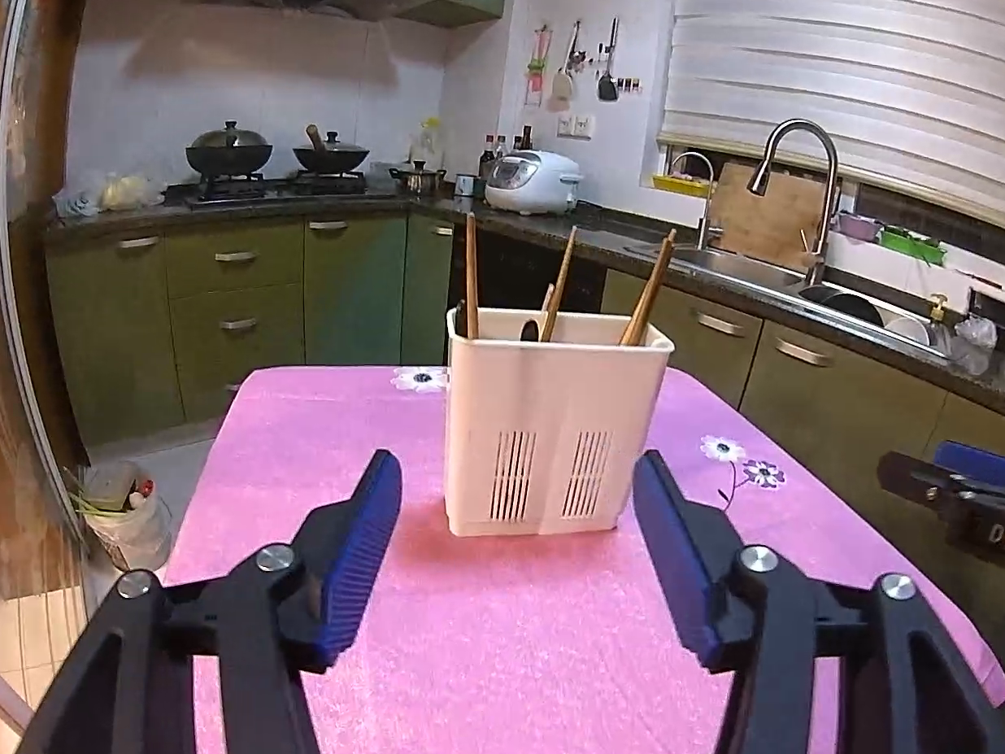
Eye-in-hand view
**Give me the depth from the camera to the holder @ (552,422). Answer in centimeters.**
around 31.4 centimeters

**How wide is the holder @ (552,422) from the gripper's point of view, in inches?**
around 5.3 inches

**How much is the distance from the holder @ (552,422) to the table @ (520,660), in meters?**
around 0.151 meters

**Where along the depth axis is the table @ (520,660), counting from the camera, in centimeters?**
around 24.7 centimeters

